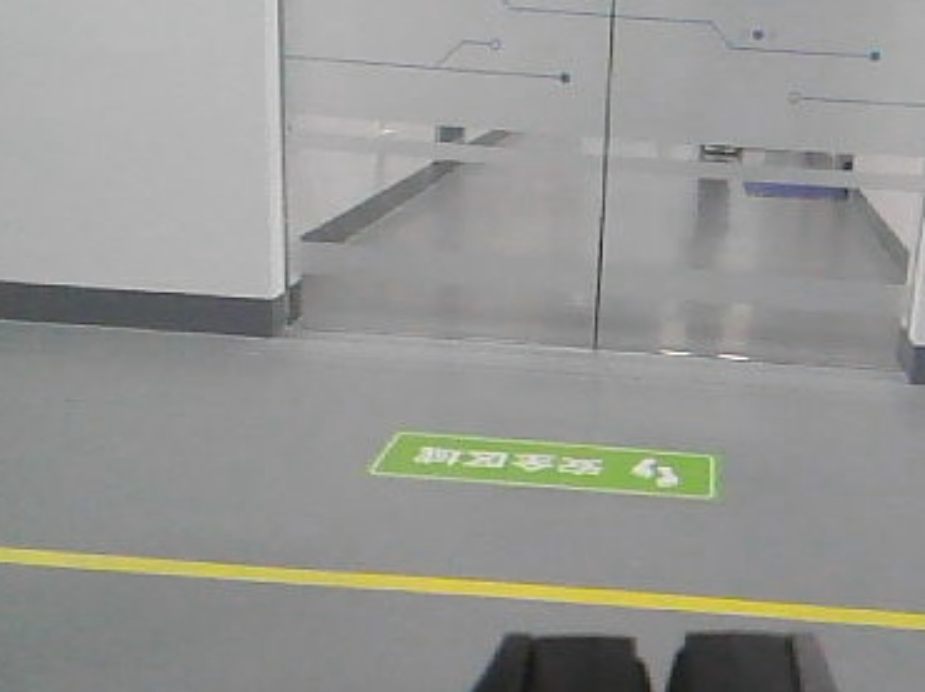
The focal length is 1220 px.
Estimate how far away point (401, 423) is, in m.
2.979
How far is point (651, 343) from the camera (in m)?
3.637
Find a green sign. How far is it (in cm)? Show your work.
Pixel: (418, 455)
Opposite edges: (384, 452), (716, 477)
Size in the image = sqrt((716 - 384)**2 + (477 - 452)**2) = 333 px
Physical size ~ 75.2 cm
Distance from the camera = focal length * physical size / size in the image = 1220 * 75.2 / 333 = 275.5 cm
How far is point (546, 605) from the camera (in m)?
2.133
